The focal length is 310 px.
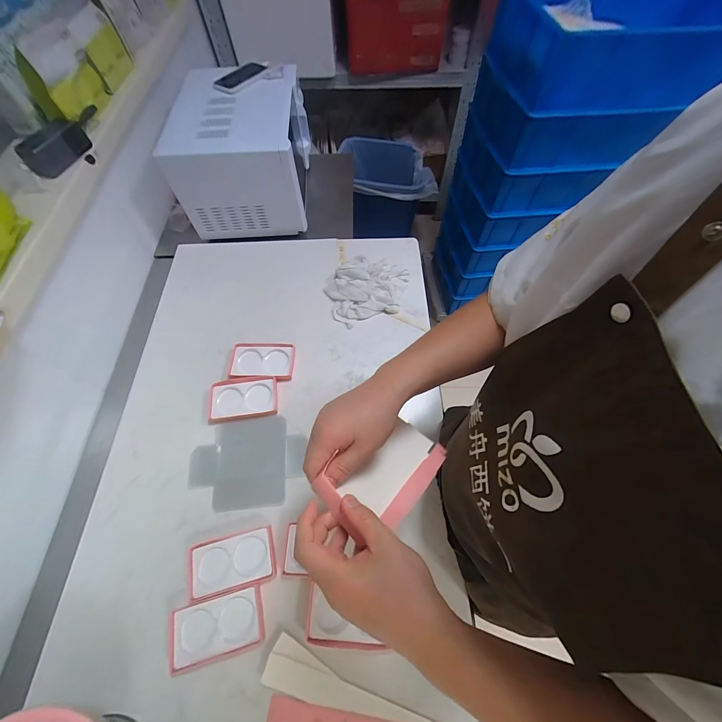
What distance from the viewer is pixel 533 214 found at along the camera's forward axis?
1.079m

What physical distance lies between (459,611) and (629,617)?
1.376ft

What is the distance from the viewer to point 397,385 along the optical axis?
0.360 m

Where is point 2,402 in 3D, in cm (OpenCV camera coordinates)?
(-60.8, 7.1, 52.5)

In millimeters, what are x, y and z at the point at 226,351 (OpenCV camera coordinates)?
(-335, -23, 772)

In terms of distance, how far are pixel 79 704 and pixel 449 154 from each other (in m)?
2.261

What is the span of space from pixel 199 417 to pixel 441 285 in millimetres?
1174

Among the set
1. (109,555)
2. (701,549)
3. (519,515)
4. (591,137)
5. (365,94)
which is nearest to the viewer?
(701,549)

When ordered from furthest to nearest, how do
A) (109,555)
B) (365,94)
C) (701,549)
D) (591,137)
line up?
1. (365,94)
2. (591,137)
3. (109,555)
4. (701,549)

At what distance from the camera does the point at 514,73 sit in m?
0.763

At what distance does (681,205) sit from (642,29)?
845mm

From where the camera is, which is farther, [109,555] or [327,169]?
[327,169]

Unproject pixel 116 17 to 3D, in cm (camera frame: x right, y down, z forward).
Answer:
(-59.2, -83.3, 75.0)

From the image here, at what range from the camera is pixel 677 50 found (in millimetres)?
689

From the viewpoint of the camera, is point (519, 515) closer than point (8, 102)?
Yes

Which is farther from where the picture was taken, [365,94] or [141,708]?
[365,94]

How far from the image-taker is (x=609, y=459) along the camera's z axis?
21.3 centimetres

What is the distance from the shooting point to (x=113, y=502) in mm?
606

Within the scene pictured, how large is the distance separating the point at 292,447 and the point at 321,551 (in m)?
0.397

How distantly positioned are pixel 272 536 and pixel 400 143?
1.663 m

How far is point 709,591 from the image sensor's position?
158 mm

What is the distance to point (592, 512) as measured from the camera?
22.3 cm

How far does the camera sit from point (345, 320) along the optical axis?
0.789 m
